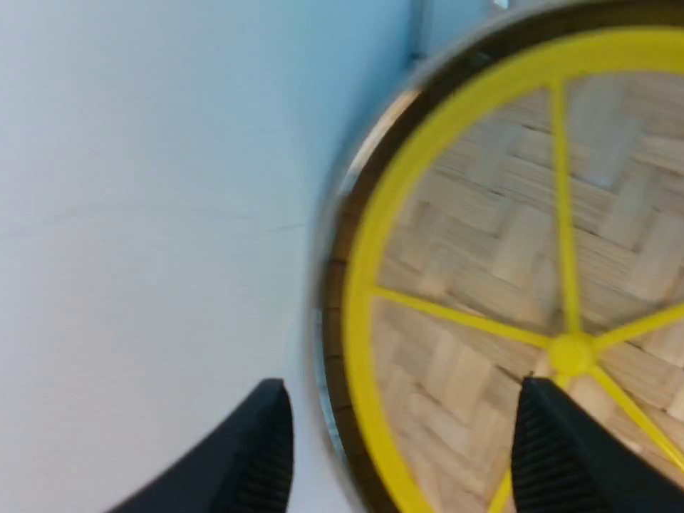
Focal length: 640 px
Q: Can you tell if the surface at x=308, y=184 is more than 460 millimetres away from the camera? (yes/no)
A: no
Q: Distance between the surface at x=165, y=211 and the spot seen at x=641, y=234 please
(in millimeters) No need to be exact. Leave out the unit.
A: 179
Q: Distance of the spot seen at x=641, y=234 from the lens, in millimeters? No need to be exact. Leave out the unit.
A: 242
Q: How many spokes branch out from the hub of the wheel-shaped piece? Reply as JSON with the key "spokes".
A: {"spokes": 5}
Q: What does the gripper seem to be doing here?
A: It seems to be reaching toward a round woven object with a yellow spoked ring.
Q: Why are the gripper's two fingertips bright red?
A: They aren't red; they're black.
